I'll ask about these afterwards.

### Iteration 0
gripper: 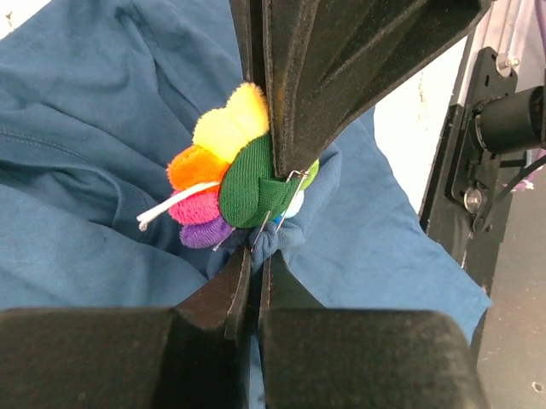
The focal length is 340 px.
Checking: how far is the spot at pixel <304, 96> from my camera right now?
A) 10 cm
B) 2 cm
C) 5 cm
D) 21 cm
A) 10 cm
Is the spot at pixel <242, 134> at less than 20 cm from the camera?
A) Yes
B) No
A) Yes
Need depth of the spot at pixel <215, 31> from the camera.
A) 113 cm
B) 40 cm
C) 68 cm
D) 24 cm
D) 24 cm
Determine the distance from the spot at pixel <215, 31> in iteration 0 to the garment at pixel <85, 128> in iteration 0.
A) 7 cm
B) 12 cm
B) 12 cm
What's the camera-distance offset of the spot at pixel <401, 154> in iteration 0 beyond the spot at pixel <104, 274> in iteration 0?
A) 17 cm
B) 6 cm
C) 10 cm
A) 17 cm

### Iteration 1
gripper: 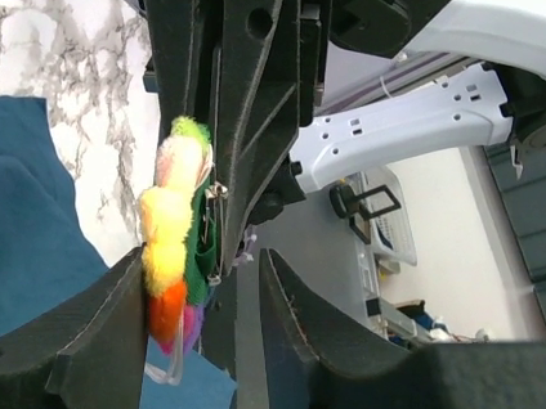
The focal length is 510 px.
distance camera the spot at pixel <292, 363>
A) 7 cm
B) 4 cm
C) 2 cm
A) 7 cm
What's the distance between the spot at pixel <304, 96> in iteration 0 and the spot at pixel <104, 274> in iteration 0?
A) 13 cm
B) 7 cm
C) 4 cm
A) 13 cm

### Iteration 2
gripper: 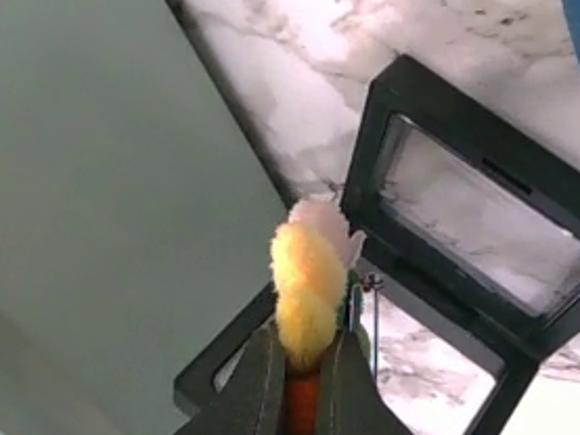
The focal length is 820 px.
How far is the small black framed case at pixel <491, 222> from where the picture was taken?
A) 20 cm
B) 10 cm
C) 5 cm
A) 20 cm
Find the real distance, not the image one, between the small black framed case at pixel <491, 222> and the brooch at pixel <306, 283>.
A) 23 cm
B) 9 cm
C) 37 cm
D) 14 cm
B) 9 cm

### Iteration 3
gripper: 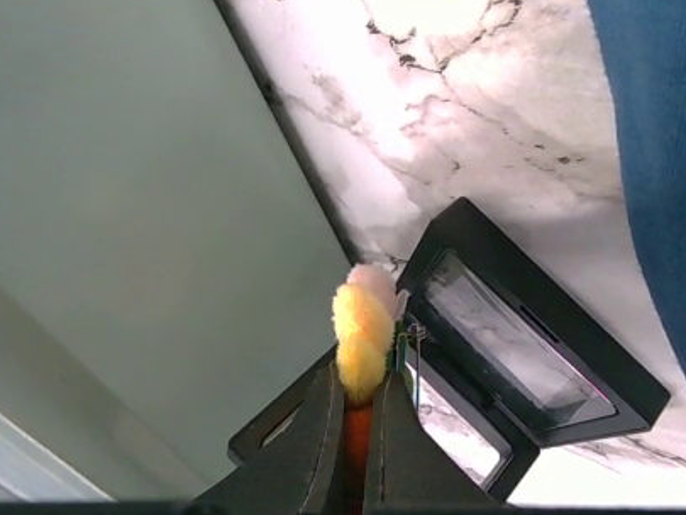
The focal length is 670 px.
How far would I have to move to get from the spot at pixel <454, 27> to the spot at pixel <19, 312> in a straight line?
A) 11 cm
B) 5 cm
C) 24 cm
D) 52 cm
A) 11 cm
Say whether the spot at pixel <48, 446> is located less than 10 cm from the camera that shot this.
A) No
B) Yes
A) No
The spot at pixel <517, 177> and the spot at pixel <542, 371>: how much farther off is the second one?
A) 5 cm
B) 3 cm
B) 3 cm
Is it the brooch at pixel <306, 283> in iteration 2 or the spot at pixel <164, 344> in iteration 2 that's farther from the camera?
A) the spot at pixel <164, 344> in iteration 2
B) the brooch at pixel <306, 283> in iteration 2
A) the spot at pixel <164, 344> in iteration 2
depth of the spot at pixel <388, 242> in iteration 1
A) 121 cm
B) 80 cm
A) 121 cm
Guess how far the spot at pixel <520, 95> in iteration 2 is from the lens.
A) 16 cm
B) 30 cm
A) 16 cm
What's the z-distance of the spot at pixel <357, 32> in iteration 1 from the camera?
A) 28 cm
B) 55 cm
A) 28 cm
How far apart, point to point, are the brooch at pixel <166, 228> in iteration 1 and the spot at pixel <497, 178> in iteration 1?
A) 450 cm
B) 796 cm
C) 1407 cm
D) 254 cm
D) 254 cm
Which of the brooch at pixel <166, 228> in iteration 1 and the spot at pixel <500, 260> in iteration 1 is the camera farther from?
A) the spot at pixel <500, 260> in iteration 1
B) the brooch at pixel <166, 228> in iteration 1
A) the spot at pixel <500, 260> in iteration 1
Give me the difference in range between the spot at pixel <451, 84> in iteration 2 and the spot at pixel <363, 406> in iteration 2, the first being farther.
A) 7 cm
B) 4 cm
A) 7 cm
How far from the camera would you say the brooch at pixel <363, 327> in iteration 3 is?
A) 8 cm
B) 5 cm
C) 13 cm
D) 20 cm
C) 13 cm
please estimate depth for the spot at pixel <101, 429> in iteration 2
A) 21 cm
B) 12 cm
A) 21 cm
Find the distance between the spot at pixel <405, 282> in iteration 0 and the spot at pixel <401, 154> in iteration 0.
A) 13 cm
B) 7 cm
A) 13 cm
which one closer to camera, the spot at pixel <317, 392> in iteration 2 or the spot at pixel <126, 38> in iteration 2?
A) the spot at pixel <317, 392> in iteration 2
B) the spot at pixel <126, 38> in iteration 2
A) the spot at pixel <317, 392> in iteration 2
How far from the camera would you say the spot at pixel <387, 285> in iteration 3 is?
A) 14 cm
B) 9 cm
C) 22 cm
A) 14 cm
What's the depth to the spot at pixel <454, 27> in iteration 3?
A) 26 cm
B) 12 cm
B) 12 cm
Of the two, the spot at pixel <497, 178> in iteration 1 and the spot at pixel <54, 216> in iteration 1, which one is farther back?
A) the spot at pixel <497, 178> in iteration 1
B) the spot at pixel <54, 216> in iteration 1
A) the spot at pixel <497, 178> in iteration 1
